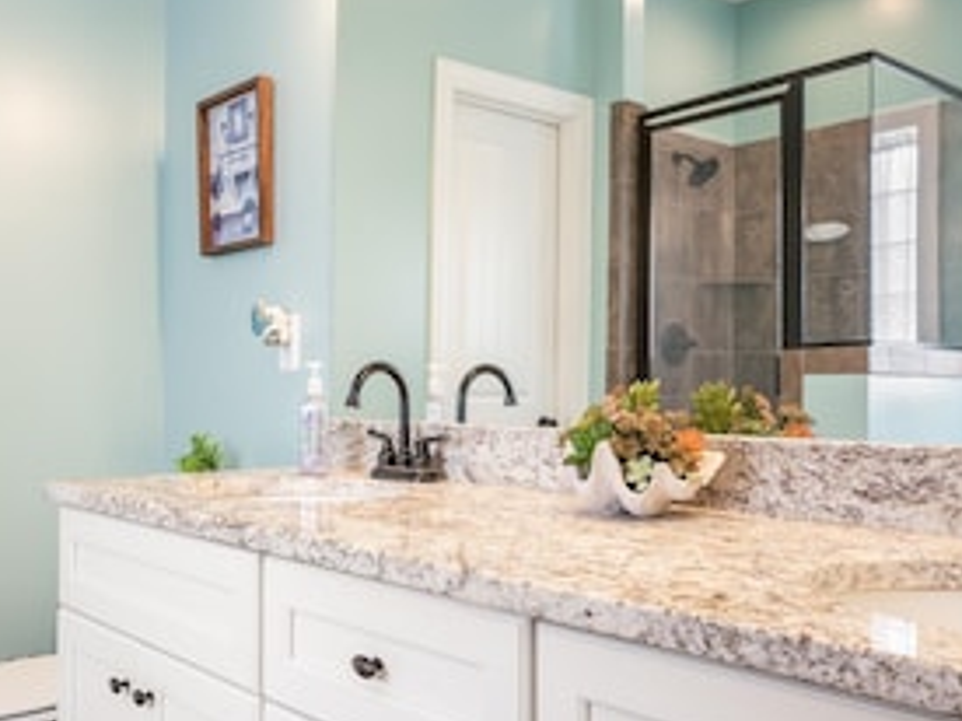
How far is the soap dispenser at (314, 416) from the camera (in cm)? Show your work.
Endpoints: (314, 361), (314, 473)
Real size ≈ 21.7 cm
Size in the image = 473 − 361 = 112 px
Focal length ≈ 980 px
Distance = focal length × real size ÷ size in the image = 980 × 21.7 ÷ 112 = 189.9 cm
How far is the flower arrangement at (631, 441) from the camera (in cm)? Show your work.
Endpoints: (564, 464), (661, 398)
Real size ≈ 16.1 cm
Size in the image = √((661 − 564)² + (464 − 398)²) = 117 px
Distance = focal length × real size ÷ size in the image = 980 × 16.1 ÷ 117 = 134.9 cm
